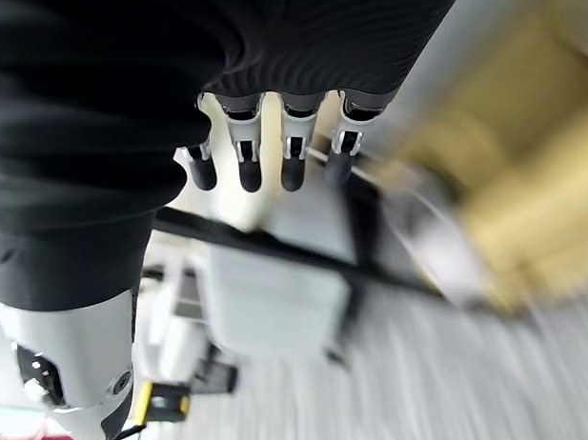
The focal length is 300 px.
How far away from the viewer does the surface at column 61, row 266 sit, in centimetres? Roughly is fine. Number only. 6
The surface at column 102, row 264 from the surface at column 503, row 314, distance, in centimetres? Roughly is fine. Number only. 89
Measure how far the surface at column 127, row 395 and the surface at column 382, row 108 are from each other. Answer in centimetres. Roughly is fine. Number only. 13
